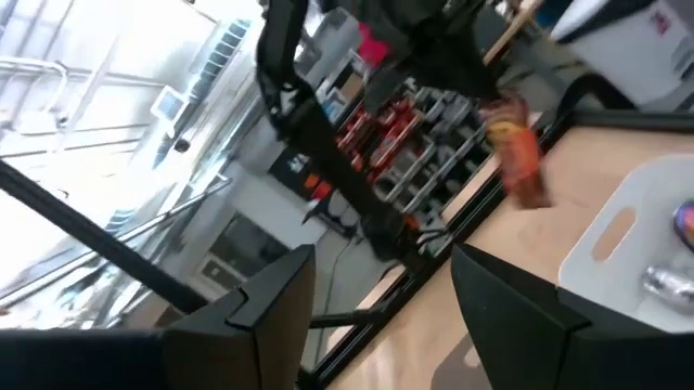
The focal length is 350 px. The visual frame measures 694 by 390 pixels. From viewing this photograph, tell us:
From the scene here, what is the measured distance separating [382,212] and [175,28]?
358.4cm

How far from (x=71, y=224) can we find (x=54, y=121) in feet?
9.962

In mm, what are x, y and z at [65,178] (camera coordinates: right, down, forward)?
(-2737, -184, 3345)

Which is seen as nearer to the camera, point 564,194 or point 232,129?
point 564,194

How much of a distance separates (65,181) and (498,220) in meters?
4.091

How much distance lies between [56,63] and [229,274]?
3116 millimetres

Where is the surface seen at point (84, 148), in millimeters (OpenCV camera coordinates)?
(-2578, -470, 3371)

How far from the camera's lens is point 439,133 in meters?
2.228

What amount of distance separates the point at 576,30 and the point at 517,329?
2.094m

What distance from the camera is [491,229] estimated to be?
606 mm

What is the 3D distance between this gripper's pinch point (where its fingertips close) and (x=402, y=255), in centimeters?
58.7

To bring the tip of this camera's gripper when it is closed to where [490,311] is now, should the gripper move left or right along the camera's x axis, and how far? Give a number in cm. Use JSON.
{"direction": "right", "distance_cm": 2.3}

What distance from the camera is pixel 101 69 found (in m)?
2.808

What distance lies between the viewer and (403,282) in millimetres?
722

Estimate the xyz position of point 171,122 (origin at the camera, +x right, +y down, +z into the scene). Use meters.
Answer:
(-1.966, -0.825, 3.866)

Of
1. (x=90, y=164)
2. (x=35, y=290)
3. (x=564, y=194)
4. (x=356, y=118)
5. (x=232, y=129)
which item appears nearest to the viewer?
(x=564, y=194)

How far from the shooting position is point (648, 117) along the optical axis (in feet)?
1.412

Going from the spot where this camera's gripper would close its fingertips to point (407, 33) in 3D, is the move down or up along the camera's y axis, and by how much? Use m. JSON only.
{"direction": "up", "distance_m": 0.173}

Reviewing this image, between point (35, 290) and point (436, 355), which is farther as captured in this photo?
point (35, 290)

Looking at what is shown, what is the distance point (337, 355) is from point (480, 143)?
178.5cm

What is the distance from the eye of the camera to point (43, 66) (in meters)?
2.472

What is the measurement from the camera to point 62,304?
3.591m

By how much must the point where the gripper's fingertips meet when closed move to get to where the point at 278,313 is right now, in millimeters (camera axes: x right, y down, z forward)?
(-25, 5, -40)

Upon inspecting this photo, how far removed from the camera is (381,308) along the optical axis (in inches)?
27.50

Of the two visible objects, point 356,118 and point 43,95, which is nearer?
point 356,118

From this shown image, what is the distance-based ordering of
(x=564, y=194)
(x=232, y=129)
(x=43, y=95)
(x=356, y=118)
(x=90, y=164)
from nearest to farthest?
(x=564, y=194)
(x=356, y=118)
(x=43, y=95)
(x=90, y=164)
(x=232, y=129)

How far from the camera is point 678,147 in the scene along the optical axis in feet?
1.264
